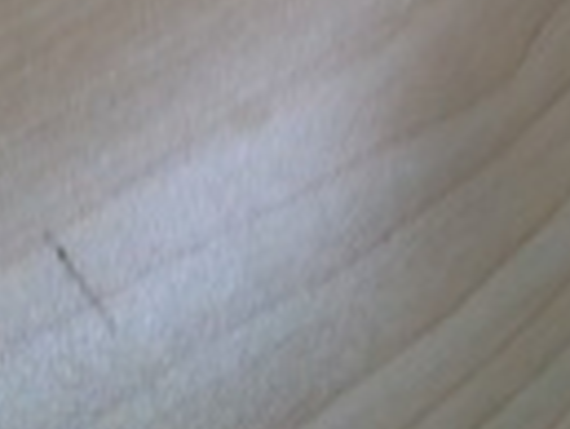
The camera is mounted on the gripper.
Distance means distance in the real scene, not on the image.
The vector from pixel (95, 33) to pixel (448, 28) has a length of 0.06 m.
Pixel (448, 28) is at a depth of 0.16 m.
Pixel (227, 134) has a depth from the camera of 0.15 m.
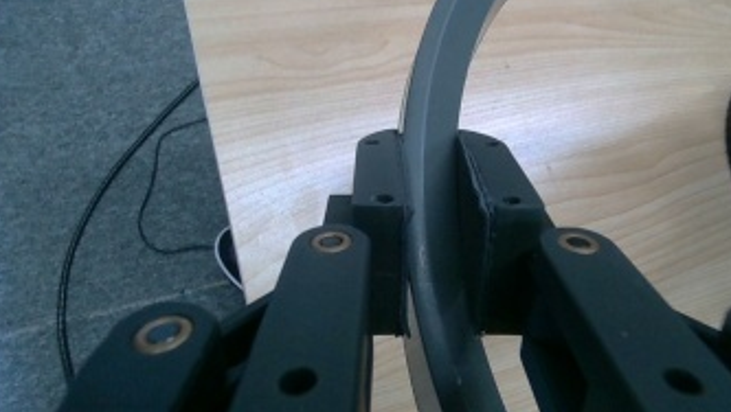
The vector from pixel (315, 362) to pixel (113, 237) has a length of 0.88 m.
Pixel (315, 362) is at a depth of 0.06 m.
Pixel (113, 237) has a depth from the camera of 0.83 m.
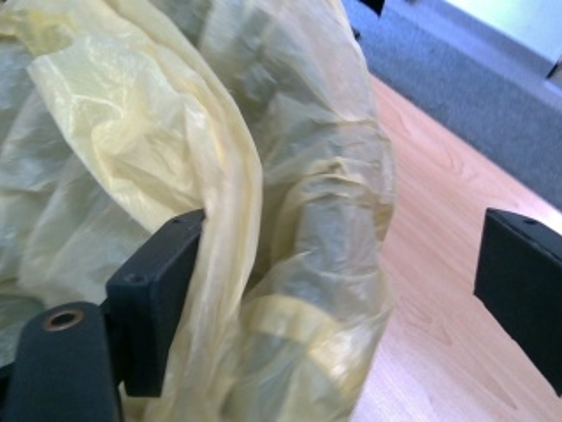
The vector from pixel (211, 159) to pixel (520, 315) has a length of 0.08 m.
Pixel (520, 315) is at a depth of 0.08 m.
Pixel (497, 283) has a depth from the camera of 0.09 m.
